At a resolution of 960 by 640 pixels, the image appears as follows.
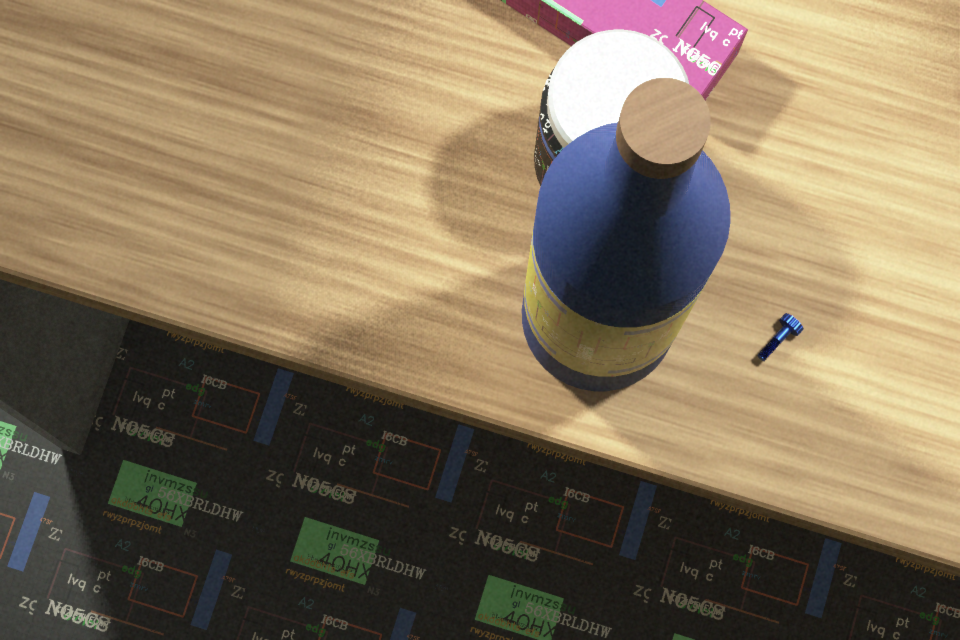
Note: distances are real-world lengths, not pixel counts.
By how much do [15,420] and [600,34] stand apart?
1122mm

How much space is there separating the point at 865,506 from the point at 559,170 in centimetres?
27.5

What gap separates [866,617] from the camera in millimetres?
1766

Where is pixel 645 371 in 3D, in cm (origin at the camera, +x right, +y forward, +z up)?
(7.9, 87.2, -2.4)

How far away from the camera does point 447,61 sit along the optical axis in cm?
92.7

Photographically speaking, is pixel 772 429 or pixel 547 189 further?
pixel 772 429

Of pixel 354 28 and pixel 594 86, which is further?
pixel 354 28

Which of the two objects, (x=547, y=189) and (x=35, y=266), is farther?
(x=35, y=266)

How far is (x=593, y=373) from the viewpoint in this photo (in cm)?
84.8

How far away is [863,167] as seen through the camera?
918 mm

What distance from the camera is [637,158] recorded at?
607 mm

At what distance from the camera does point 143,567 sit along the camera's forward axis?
1769mm

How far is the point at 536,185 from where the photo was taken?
0.914 m

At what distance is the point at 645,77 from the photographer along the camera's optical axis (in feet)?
2.690

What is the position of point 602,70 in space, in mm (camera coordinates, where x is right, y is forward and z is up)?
(55, 820, 111)

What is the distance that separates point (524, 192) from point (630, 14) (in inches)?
3.99

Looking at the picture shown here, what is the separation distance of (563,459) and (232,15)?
36.79 inches
